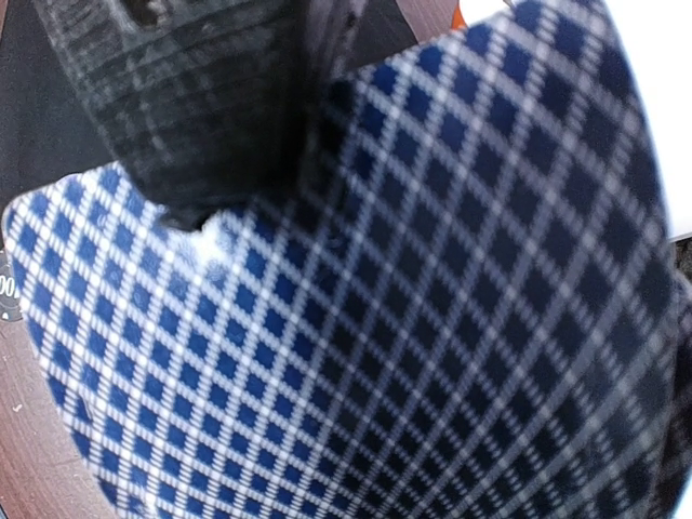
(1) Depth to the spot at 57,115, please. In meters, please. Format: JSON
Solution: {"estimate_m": 0.180}
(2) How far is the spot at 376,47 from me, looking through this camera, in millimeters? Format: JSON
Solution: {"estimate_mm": 286}
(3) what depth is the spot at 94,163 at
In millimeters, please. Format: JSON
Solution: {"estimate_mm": 189}
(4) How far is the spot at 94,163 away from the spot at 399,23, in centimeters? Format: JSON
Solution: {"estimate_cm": 29.2}
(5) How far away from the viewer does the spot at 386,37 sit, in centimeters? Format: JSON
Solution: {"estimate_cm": 29.3}
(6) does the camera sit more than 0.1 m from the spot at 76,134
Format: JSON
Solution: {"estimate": true}
